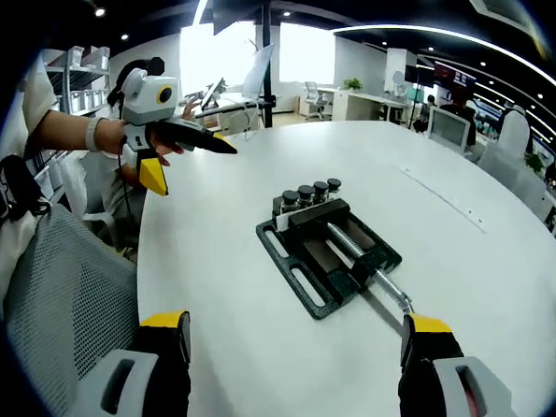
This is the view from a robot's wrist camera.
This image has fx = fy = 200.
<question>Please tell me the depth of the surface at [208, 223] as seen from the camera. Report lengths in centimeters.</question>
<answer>29.0</answer>
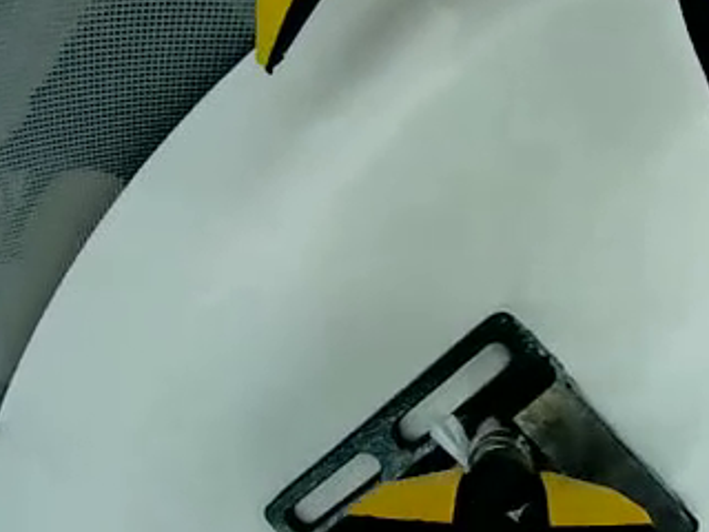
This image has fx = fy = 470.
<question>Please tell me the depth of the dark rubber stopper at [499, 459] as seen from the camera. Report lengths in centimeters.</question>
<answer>11.6</answer>
